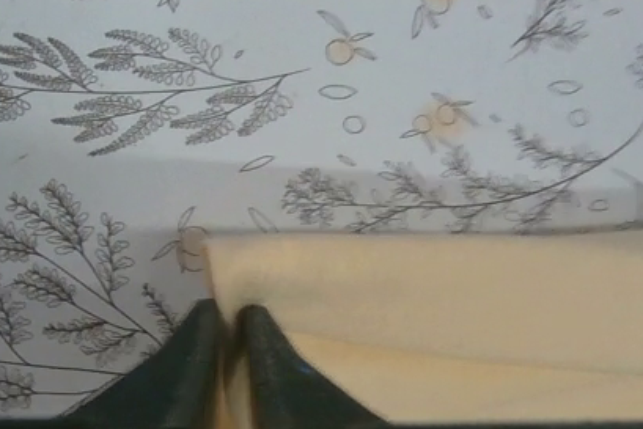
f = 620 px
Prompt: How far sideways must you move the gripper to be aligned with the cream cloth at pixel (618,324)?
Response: Right 0.126 meters

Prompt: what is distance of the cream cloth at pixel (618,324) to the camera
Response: Roughly 0.200 meters

